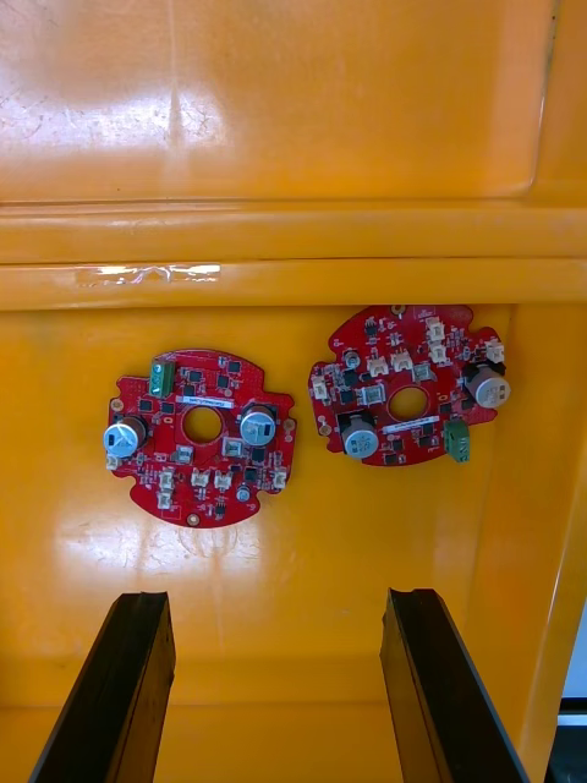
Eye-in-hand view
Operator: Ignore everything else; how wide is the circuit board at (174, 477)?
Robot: around 8.7 cm
